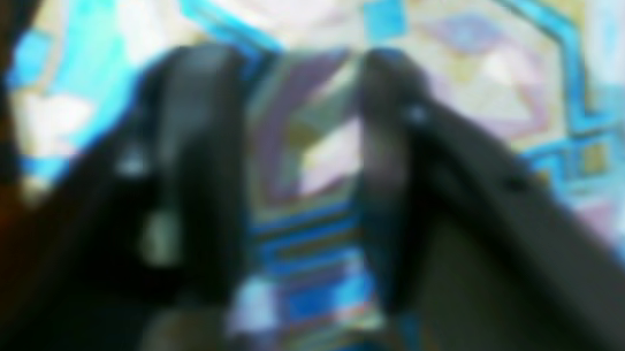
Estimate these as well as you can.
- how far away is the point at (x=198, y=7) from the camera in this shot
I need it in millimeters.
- About 108 millimetres from the camera.
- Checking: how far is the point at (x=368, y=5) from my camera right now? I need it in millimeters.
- Somewhere near 111 millimetres.
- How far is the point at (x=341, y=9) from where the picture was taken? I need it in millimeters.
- Around 110 millimetres.
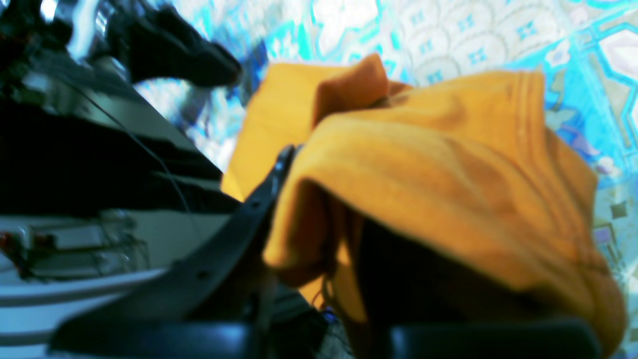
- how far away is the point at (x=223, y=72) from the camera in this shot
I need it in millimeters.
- About 258 millimetres from the camera.
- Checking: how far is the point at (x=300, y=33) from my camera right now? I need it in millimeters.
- Somewhere near 298 millimetres.
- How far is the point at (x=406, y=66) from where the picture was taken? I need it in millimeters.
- Around 222 millimetres.
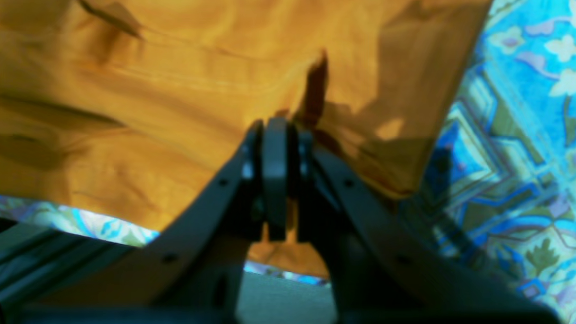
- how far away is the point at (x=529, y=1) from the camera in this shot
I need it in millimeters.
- About 136 millimetres from the camera.
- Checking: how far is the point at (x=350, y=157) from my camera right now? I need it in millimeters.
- Somewhere near 139 millimetres.
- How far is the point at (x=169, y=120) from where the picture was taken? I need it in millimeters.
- Around 144 millimetres.
